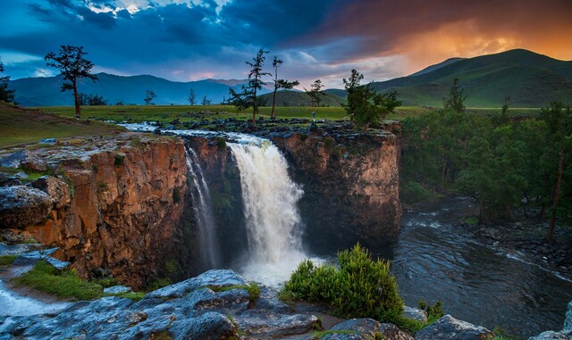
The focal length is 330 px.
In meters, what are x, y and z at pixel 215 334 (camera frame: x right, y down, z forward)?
(-1.60, 3.74, 7.46)

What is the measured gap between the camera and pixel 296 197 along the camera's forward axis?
41.9 meters

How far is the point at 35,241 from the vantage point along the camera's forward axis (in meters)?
13.1

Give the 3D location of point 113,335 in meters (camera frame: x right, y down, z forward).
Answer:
(-4.24, 4.07, 8.07)

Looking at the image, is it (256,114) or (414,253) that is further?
(256,114)

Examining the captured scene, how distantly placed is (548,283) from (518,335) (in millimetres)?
11138

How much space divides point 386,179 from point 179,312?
127 ft

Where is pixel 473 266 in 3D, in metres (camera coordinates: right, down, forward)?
(20.12, 10.37, 35.22)

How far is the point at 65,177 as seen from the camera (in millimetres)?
16828

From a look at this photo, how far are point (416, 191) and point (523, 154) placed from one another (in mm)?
18667

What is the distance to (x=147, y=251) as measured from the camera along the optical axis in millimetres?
26000

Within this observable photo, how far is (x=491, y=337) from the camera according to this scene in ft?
29.6

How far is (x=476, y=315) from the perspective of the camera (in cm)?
2602

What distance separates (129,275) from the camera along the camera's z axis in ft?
76.3

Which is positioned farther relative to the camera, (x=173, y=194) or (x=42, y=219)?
(x=173, y=194)

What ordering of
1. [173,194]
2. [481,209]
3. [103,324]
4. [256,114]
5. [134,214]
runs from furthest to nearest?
[256,114]
[481,209]
[173,194]
[134,214]
[103,324]

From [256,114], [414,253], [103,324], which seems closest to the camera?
[103,324]

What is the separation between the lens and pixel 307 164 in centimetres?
4206

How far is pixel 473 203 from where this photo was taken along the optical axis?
181 ft

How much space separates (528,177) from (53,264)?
53.4 metres

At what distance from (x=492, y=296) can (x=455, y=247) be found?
11.9 metres

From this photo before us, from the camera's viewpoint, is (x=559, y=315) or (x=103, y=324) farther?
(x=559, y=315)

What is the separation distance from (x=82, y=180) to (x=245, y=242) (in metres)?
21.7
